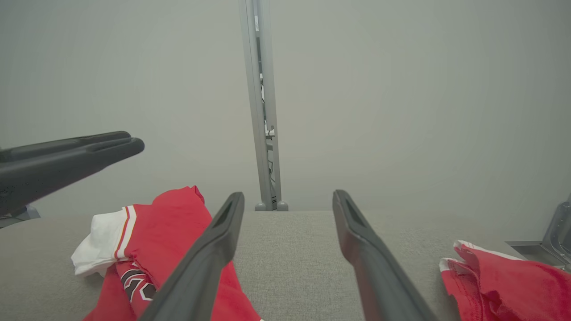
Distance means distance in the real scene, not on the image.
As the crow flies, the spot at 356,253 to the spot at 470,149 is 77.7 cm.
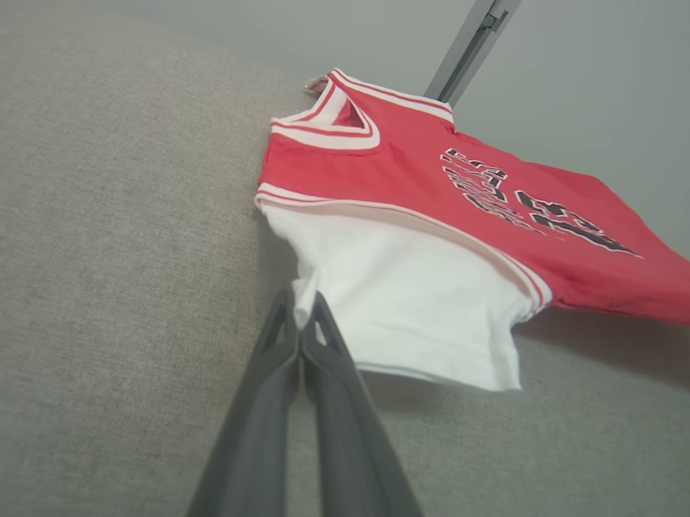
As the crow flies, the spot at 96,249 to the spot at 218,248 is 5.4 cm.
